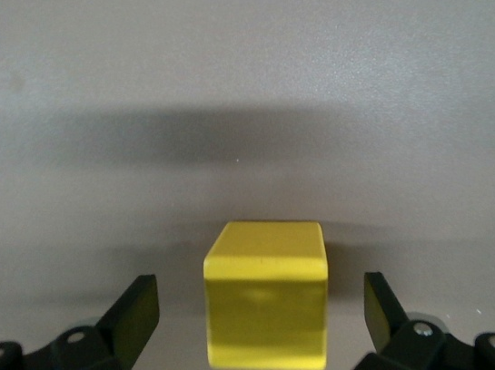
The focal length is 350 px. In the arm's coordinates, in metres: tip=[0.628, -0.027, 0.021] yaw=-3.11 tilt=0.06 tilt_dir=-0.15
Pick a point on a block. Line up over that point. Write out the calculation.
Block: pixel (266, 298)
Going straight down, the gripper lands at: (261, 281)
Offset right in the picture ≈ 0.006 m
Offset up in the picture ≈ 0.007 m, after correcting for the viewing angle (in raw pixels, the point is below the landing spot)
Picture right, in the arm's axes = (cos(yaw), sin(yaw)) = (cos(-3.11), sin(-3.11)) = (-1.000, -0.032)
Picture up, in the arm's axes = (-sin(yaw), cos(yaw)) = (0.032, -1.000)
Move = offset right · picture right + offset up · picture up = 0.006 · (-1.000, -0.032) + 0.007 · (0.032, -1.000) = (-0.006, -0.007) m
Target = tip + move = (0.628, -0.027) + (-0.006, -0.007) = (0.622, -0.034) m
Distance to move = √((-0.006)² + (-0.007)²) = 0.009 m
Lined up to begin with (within 0.02 m)? 0.009 < 0.02, so yes
